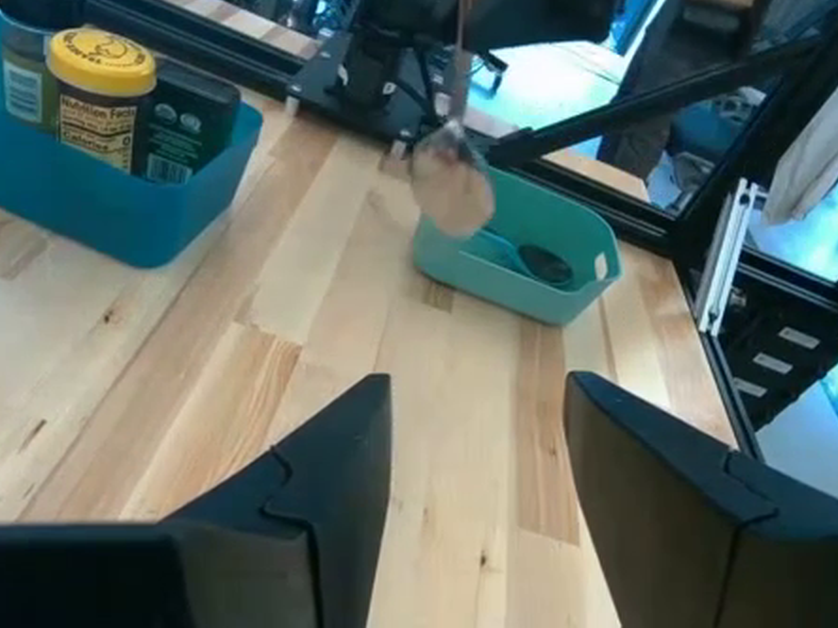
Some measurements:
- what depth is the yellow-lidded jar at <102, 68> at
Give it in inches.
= 11.8
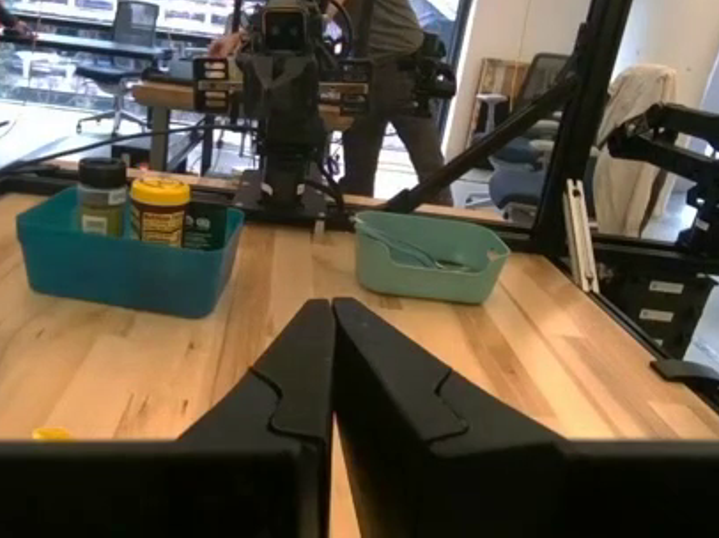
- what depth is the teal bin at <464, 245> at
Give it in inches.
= 26.0
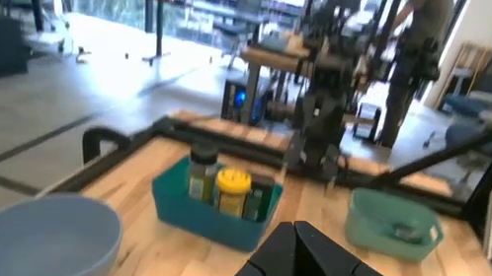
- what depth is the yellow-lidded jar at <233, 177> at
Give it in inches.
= 17.7
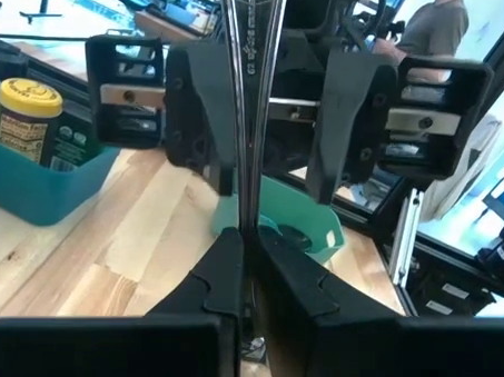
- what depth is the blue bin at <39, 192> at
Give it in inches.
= 12.0
